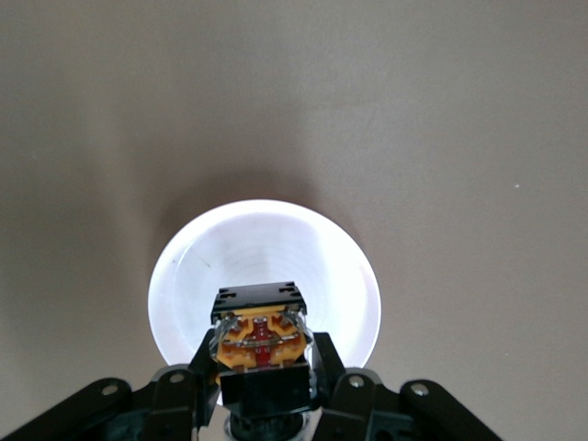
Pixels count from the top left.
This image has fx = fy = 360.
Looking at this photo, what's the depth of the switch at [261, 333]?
12.5 centimetres
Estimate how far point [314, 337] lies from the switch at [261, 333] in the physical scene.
3.0 centimetres
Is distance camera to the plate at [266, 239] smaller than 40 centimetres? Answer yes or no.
yes
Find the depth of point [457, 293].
29.5 centimetres
